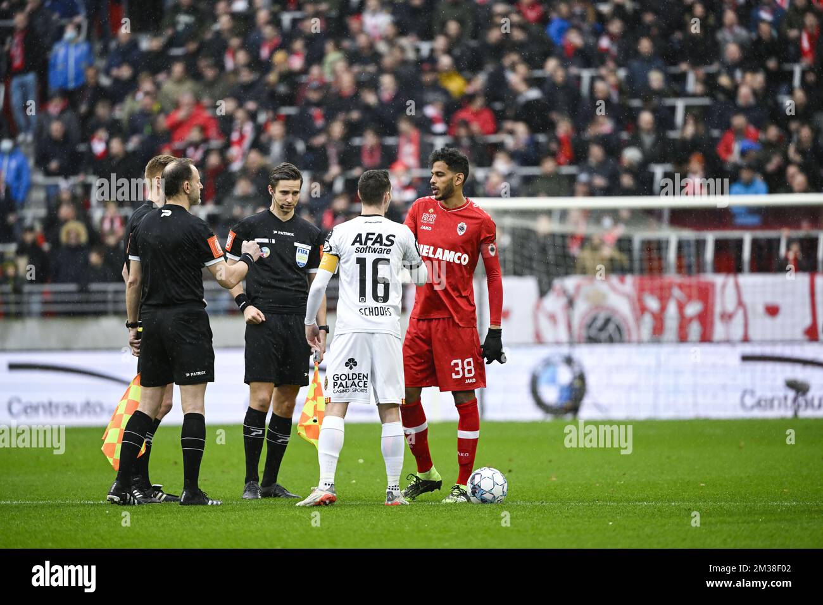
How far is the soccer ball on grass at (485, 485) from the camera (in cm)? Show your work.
Edge pixels: (467, 485), (508, 485)
True span ≈ 27.0 cm
Span in the image = 508 - 467 = 41 px
Focal length ≈ 1080 px
Depth = focal length * true span / span in the image = 1080 * 27.0 / 41 = 711.2 cm
